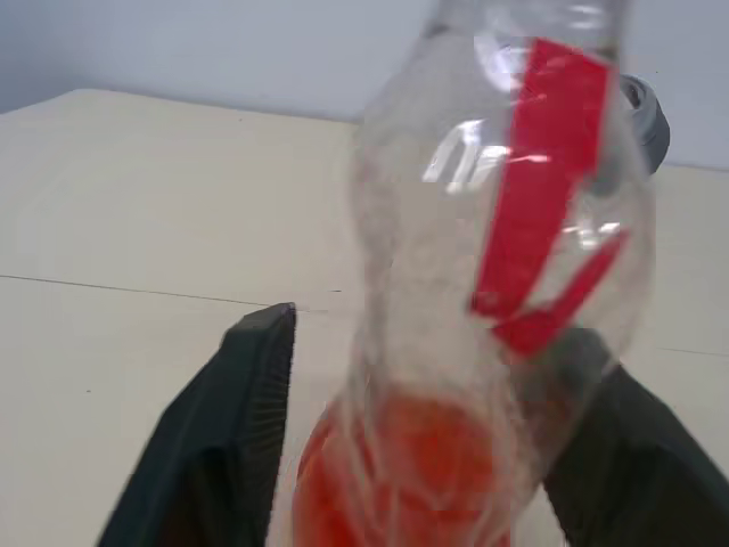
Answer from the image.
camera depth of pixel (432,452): 7.5 centimeters
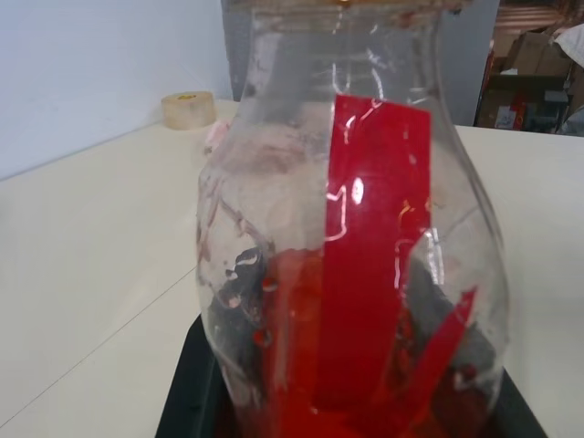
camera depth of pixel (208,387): 6.2 centimeters
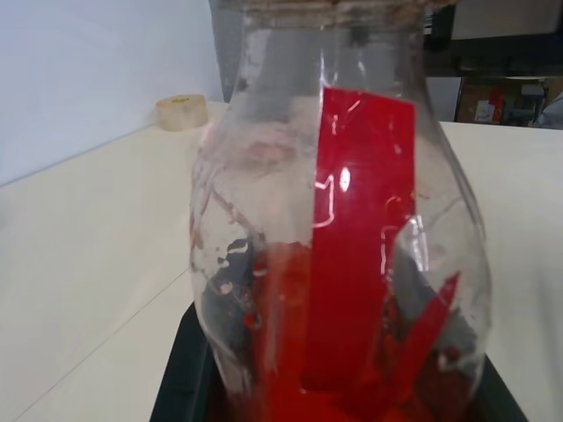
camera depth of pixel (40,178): 54.8 centimeters
